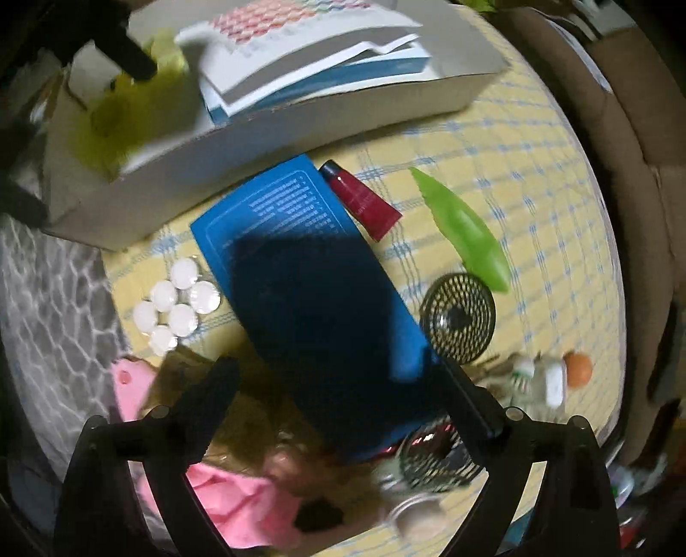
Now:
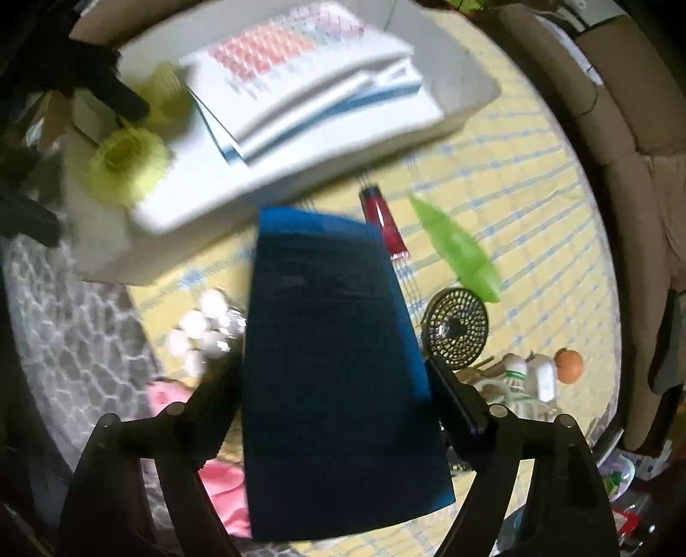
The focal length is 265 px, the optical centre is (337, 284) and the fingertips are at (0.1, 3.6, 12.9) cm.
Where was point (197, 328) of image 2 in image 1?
[166, 300]
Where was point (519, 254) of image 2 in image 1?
[528, 243]
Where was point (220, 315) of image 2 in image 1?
[191, 286]
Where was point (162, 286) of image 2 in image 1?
[134, 253]
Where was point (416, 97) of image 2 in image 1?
[421, 73]
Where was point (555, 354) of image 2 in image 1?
[563, 356]
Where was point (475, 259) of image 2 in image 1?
[482, 242]
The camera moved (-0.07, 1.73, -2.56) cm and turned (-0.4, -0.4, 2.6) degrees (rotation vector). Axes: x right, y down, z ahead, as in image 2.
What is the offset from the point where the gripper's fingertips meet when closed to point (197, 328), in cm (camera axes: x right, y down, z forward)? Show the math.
Match in image 1: (166, 300)
Lens distortion: too large to triangulate
Depth by eye ≈ 15.6 cm
Right of the camera ≈ -9.2 cm
Down from the camera ≈ 2.9 cm
From the fingertips = (right, down, depth) − fingertips = (-9.2, 2.9, 15.6) − (0.1, 3.6, 12.9) = (-9.3, -0.7, 2.7) cm
Would closing now pinch that exact spot? no
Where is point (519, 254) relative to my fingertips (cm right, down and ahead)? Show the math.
Match in image 1: (528, 243)
Lens distortion: too large to triangulate
Depth by eye ≈ 20.7 cm
Right of the camera ≈ 17.4 cm
Down from the camera ≈ -2.8 cm
From the fingertips = (right, down, depth) − fingertips = (17.4, -2.8, 20.7) − (0.1, 3.6, 12.9) = (17.3, -6.4, 7.8) cm
Would closing now pinch that exact spot? no
